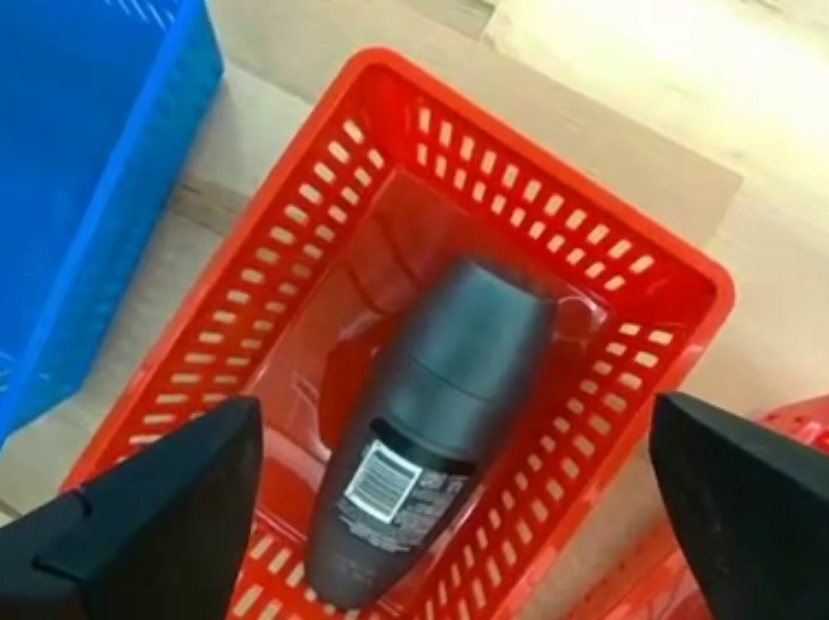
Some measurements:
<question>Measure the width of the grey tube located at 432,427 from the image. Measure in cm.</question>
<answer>The grey tube located at 432,427 measures 3.9cm across.</answer>
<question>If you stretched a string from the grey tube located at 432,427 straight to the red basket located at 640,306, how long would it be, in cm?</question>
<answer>The vector from the grey tube located at 432,427 to the red basket located at 640,306 has a length of 7.2cm.</answer>
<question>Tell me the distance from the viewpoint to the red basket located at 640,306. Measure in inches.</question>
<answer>Looking through the camera, the red basket located at 640,306 is about 8.2in away.</answer>
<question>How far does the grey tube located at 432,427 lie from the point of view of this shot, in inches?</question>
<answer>The grey tube located at 432,427 appears at a camera distance of 7.5in.</answer>
